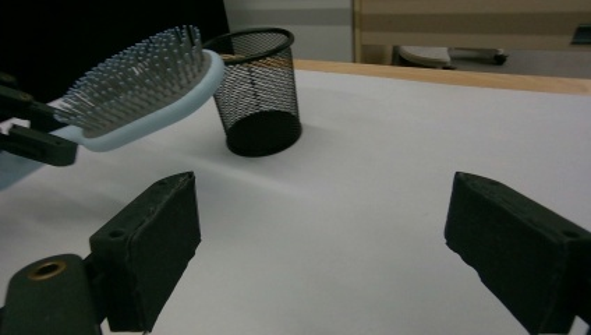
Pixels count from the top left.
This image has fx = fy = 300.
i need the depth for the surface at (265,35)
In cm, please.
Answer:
29.1 cm.
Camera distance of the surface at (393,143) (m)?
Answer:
Close to 0.288 m.
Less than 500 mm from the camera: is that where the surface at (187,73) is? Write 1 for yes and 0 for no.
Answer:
1
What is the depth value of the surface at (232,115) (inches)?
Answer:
10.8 in.
